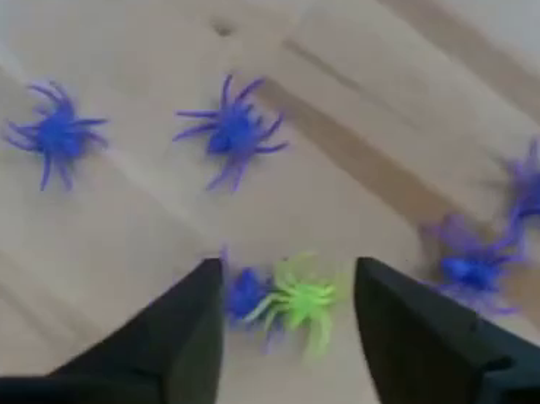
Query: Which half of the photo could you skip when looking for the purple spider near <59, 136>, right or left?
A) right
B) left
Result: A) right
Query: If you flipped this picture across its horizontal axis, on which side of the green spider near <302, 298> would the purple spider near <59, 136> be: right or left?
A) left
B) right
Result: A) left
